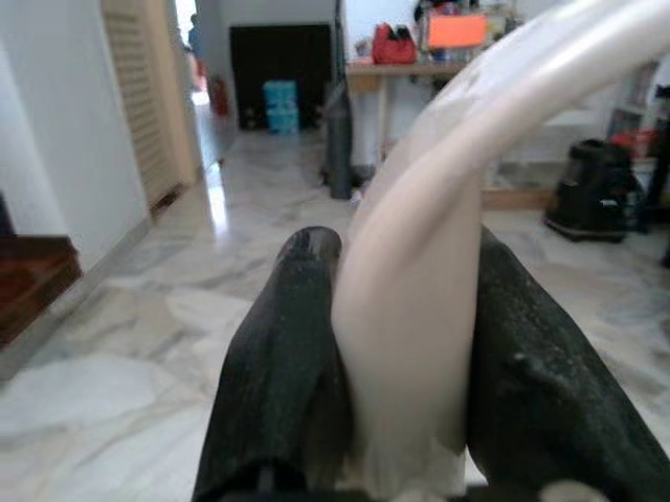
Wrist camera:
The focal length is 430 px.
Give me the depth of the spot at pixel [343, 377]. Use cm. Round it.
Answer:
6 centimeters.
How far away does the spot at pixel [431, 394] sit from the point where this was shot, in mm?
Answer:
62 millimeters.
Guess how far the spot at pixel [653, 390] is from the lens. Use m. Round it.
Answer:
1.02 meters.
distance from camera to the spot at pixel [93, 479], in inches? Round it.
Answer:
34 inches.
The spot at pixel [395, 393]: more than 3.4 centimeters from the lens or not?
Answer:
Yes.
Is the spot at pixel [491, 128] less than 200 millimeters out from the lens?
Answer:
Yes.
